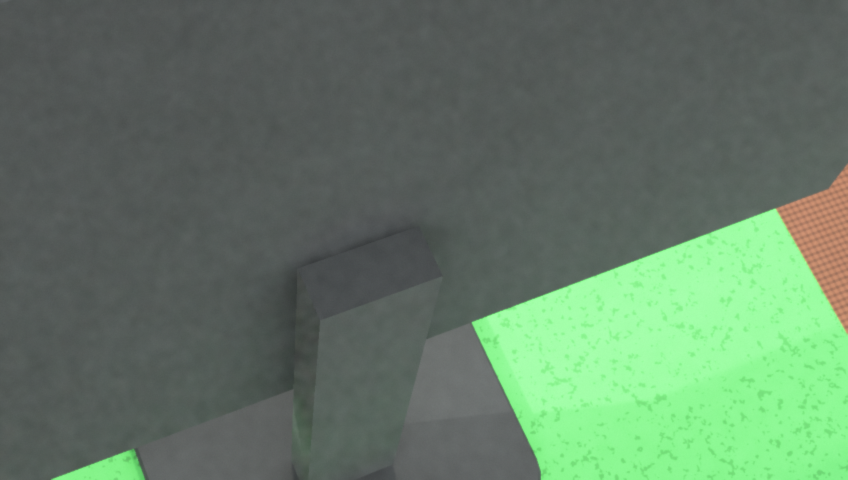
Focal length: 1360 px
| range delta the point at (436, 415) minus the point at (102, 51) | 445 millimetres |
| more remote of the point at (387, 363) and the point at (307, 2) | the point at (387, 363) |
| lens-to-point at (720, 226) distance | 759 millimetres |
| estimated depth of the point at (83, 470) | 798 millimetres |
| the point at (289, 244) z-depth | 542 millimetres |
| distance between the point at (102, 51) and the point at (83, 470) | 473 millimetres |
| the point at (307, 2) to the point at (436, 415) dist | 462 millimetres |
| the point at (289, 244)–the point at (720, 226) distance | 308 millimetres |
